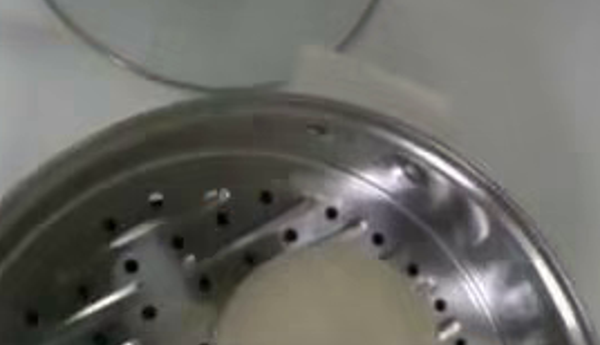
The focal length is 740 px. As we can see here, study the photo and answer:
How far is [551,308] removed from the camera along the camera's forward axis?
1.041 feet

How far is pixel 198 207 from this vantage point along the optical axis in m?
0.36

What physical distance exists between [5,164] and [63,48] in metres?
0.09

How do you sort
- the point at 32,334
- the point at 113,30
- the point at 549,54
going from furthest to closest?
the point at 549,54, the point at 113,30, the point at 32,334

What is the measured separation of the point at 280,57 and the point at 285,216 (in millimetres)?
198

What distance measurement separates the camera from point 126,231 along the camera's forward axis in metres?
0.35

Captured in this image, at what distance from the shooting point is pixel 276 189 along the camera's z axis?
0.37m

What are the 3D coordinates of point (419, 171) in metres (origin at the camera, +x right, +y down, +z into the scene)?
(0.054, 0.000, 0.334)

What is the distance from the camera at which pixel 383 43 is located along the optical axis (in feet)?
1.86

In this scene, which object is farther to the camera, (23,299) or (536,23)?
(536,23)

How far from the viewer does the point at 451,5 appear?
0.59m

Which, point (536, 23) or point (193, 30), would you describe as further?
point (536, 23)

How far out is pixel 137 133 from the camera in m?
0.29

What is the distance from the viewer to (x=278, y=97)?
0.31 metres

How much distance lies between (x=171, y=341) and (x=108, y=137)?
108 mm

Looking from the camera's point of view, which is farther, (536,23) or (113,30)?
(536,23)

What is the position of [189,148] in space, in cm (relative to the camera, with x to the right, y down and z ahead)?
(-5.3, -1.1, 35.0)

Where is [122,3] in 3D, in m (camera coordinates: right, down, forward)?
(-0.125, -0.118, 0.521)

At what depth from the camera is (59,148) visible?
1.601 feet

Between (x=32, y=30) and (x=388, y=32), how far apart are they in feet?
0.85

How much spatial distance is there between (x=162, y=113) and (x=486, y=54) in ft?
1.20

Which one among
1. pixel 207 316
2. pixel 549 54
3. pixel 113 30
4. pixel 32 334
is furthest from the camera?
pixel 549 54

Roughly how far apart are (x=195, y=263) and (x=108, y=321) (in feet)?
0.16
